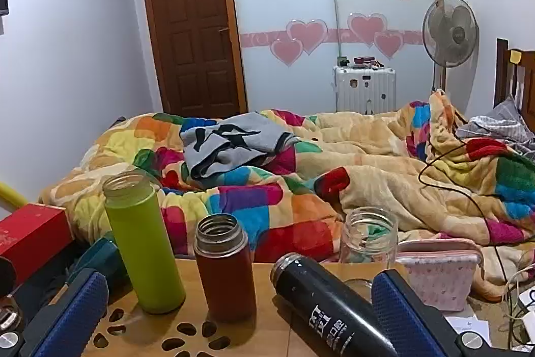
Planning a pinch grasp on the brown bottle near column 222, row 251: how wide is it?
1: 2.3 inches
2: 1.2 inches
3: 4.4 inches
1
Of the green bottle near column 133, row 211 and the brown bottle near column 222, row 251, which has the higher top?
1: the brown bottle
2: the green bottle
2
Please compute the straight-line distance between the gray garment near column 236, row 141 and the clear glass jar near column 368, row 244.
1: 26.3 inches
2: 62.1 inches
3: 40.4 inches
1
